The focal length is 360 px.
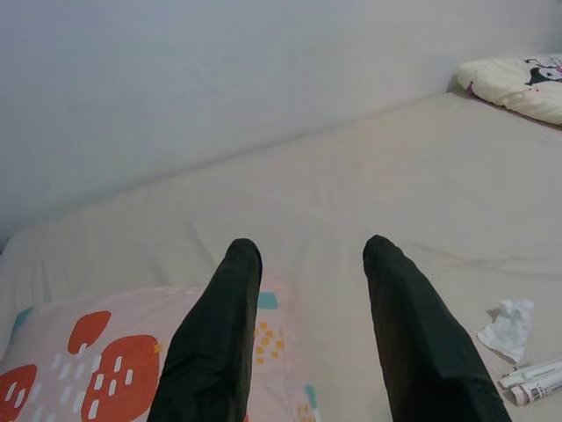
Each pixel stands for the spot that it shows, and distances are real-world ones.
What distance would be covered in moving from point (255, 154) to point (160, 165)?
23.3 centimetres

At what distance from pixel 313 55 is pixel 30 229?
0.75 metres

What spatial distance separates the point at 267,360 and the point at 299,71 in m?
0.71

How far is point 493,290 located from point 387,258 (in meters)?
0.57

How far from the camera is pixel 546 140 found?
0.89 m

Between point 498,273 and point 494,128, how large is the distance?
1.757ft

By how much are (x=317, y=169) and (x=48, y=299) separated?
0.59 m

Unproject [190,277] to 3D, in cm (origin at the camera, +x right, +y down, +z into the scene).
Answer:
(-16.0, 11.7, 62.2)

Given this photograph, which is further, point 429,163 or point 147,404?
point 429,163

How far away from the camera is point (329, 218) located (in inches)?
28.33

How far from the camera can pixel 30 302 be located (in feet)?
1.95

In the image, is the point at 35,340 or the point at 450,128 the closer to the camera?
the point at 35,340

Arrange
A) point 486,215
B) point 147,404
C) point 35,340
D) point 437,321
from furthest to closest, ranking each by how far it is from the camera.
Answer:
point 486,215 → point 35,340 → point 147,404 → point 437,321

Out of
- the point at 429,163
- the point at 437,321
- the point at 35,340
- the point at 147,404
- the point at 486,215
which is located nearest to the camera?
the point at 437,321

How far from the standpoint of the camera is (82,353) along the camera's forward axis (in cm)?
36.3

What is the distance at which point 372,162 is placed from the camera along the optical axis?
86.1cm

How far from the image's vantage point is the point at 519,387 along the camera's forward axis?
44.2 centimetres

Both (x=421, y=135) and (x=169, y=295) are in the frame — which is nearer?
(x=169, y=295)

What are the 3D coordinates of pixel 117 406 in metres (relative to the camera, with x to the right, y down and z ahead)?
(-0.148, 0.177, 0.320)

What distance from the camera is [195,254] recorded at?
26.14 inches

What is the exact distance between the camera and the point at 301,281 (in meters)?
0.60

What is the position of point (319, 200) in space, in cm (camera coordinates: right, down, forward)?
(7.9, -2.1, 76.7)

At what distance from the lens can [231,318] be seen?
0.07 m
